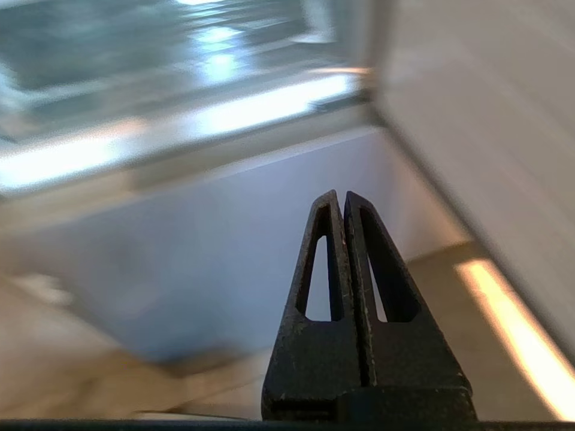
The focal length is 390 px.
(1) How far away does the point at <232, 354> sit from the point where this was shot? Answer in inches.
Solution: 44in.
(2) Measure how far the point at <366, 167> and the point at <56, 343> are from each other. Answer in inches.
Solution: 32in.
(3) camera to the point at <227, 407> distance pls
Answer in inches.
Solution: 42in.
